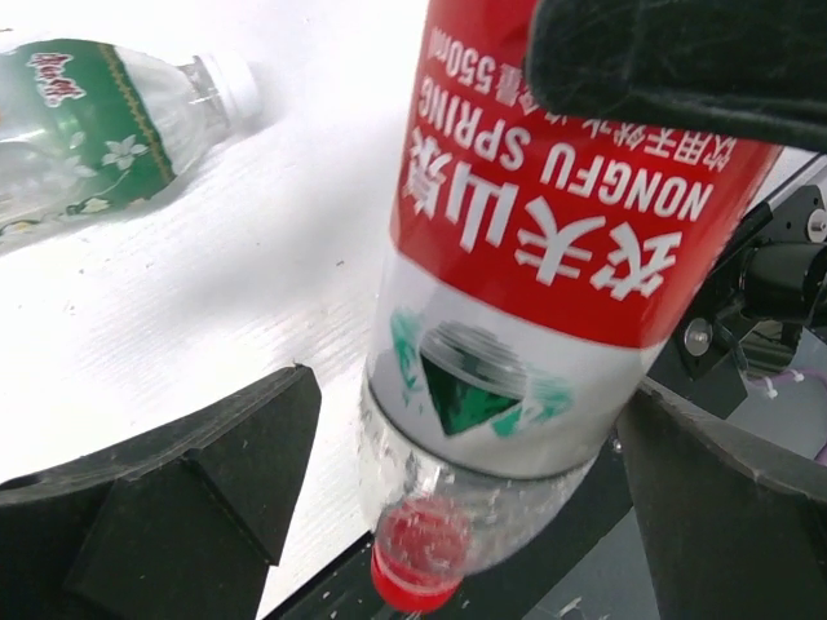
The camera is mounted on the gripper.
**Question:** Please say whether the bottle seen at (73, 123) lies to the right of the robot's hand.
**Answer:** no

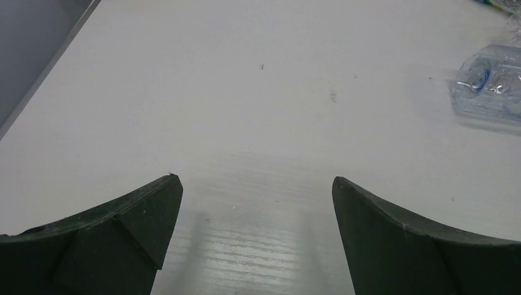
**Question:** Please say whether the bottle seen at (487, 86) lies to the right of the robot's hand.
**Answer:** yes

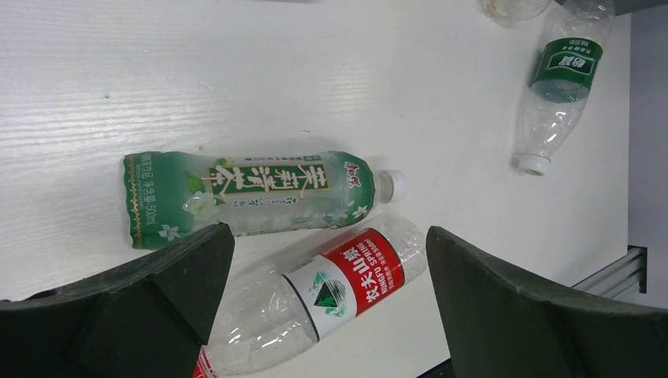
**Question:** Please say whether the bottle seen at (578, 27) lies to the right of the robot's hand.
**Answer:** yes

